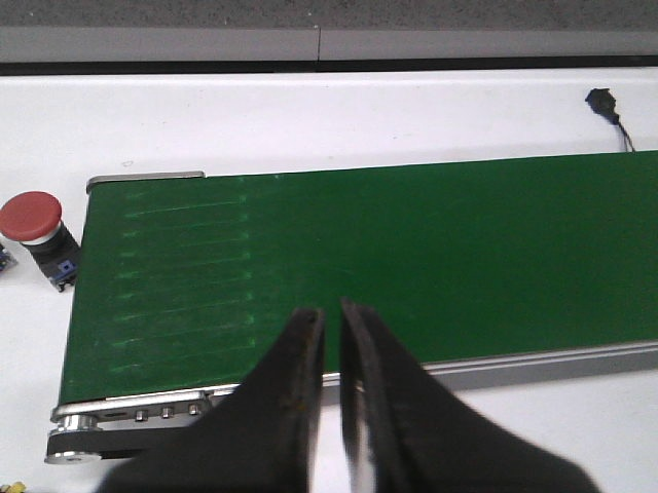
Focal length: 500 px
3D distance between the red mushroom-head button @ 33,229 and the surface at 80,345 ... 87 mm
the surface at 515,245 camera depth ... 346 mm
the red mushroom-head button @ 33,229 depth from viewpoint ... 323 mm
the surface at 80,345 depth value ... 290 mm
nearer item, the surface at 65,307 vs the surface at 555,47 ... the surface at 65,307
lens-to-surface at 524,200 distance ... 367 mm
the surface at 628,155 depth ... 396 mm
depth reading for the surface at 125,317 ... 300 mm
